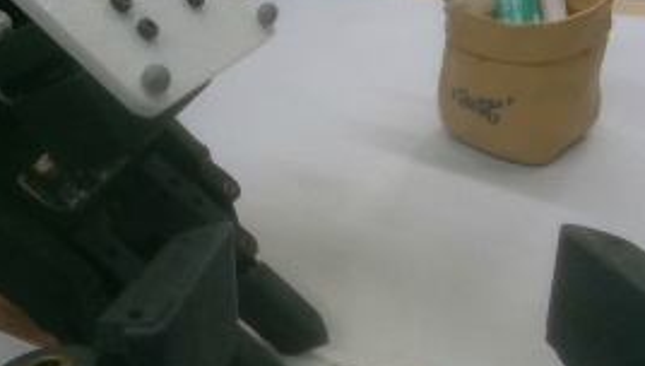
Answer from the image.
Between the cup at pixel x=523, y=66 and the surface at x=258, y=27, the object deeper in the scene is the cup at pixel x=523, y=66.
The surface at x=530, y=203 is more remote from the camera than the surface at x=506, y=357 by 6.4 centimeters.
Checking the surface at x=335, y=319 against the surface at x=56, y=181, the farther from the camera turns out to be the surface at x=335, y=319.
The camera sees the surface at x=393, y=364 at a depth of 19.1 centimeters.
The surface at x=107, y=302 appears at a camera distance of 14.7 centimeters.
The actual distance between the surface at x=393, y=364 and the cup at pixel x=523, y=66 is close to 14.7 centimeters.
